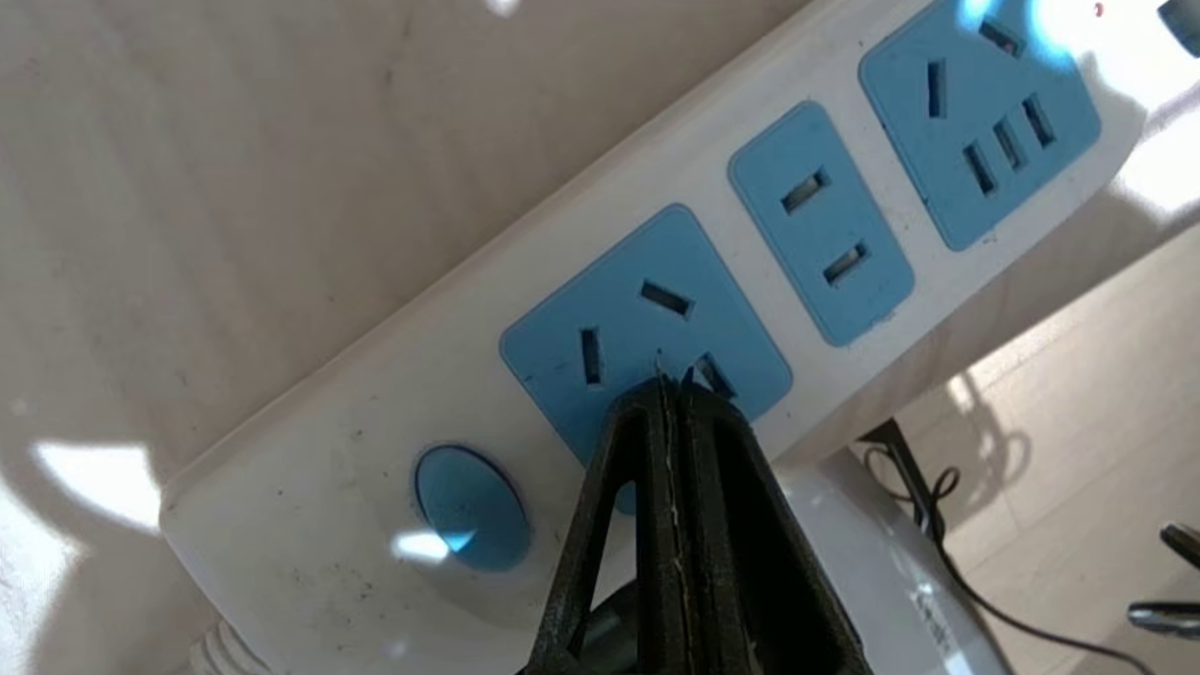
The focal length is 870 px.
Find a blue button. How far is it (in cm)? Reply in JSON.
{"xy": [470, 506], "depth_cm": 14.6}
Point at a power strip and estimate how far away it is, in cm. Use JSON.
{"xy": [766, 245], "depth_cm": 14.8}
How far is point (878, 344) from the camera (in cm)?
15.7
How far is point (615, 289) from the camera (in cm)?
14.3
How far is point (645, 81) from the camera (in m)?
0.165
